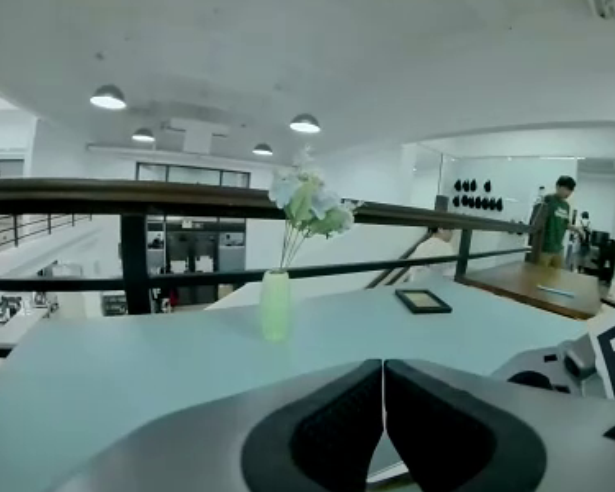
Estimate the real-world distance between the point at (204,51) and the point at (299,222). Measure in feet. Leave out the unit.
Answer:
14.4
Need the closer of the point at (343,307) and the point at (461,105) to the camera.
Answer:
point at (343,307)
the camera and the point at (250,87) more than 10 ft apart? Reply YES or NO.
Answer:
YES
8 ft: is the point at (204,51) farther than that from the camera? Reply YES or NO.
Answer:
YES
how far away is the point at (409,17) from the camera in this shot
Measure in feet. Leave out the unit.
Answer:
7.4
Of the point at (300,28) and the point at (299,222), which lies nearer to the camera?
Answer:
point at (299,222)
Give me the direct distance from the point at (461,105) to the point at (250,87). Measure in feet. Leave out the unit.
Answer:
12.0
